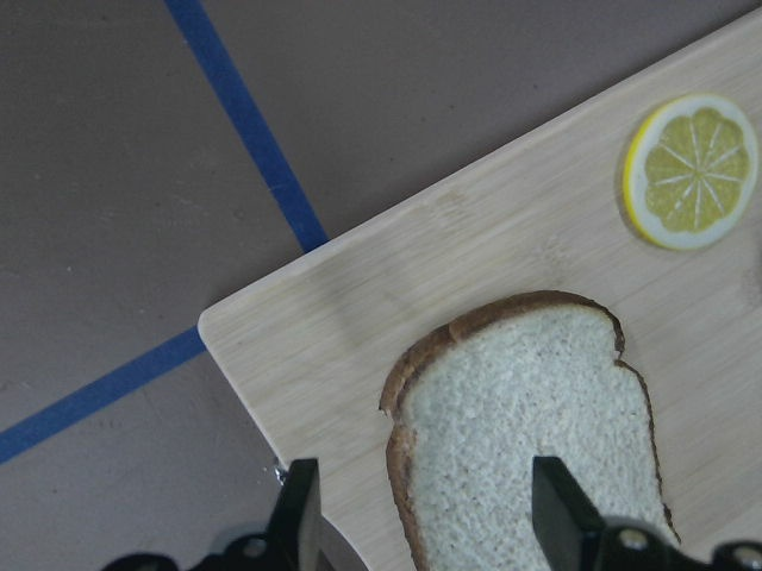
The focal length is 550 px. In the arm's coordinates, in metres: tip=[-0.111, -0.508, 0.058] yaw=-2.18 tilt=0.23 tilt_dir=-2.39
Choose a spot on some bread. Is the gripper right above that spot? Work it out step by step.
Bread: at (522, 380)
Spot straight below the gripper: (393, 432)
Error right in the image ≈ 0.047 m
Error up in the image ≈ 0.016 m
Image right, in the arm's axes = (cos(yaw), sin(yaw)) = (cos(-2.18), sin(-2.18)) = (-0.572, -0.820)
Image up, in the arm's axes = (-sin(yaw), cos(yaw)) = (0.820, -0.572)
Move = error right × image right + error up × image up = 0.047 × (-0.572, -0.820) + 0.016 × (0.820, -0.572) = (-0.014, -0.048) m
Goal = tip + move = (-0.111, -0.508) + (-0.014, -0.048) = (-0.125, -0.556) m
Length of the move = √((-0.014)² + (-0.048)²) = 0.050 m
Lined up (within 0.02 m)? 0.050 ≥ 0.02, so no
